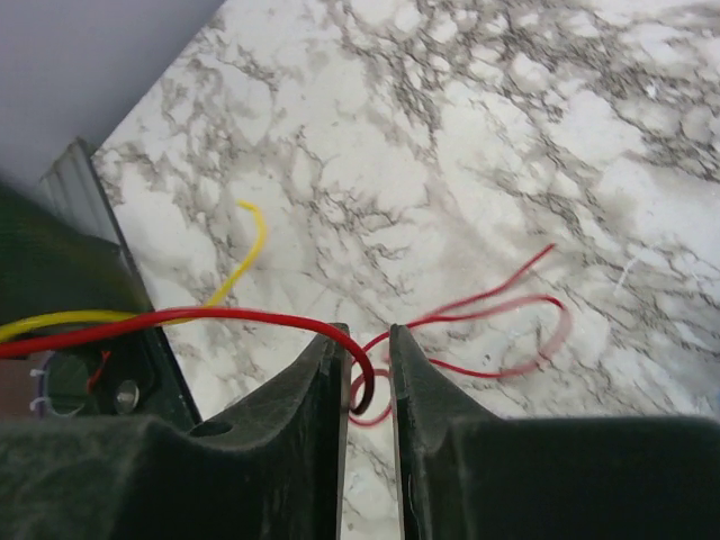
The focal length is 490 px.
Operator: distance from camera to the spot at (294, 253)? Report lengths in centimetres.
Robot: It's about 40.4 cm away.
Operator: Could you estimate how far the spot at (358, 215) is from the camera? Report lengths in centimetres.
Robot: It's 38.3 cm away.
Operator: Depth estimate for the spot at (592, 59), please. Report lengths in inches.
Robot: It's about 12.7 in away.
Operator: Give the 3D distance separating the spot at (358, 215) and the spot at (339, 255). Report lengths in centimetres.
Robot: Around 3.5 cm.
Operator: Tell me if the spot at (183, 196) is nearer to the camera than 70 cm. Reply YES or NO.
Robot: YES
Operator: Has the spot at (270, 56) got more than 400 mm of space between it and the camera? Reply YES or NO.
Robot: YES
